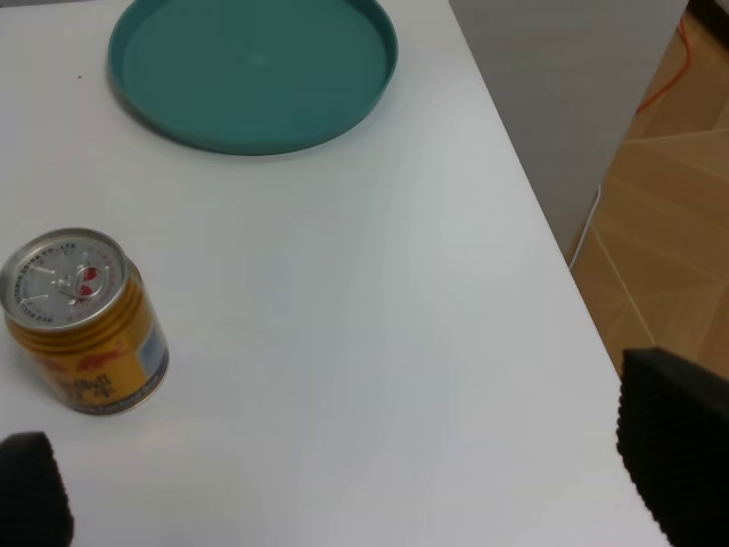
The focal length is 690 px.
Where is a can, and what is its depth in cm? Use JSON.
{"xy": [85, 325], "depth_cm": 31.3}
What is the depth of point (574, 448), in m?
0.37
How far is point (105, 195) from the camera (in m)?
0.46
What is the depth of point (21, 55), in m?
0.54
